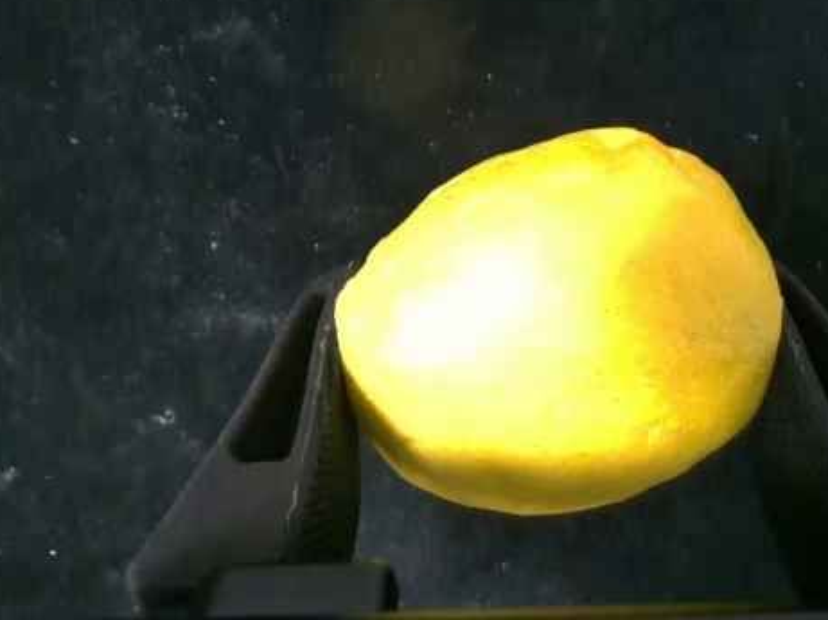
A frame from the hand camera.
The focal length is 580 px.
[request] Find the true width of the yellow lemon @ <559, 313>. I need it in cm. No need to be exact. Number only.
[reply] 7
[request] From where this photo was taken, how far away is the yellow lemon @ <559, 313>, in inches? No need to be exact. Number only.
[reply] 3
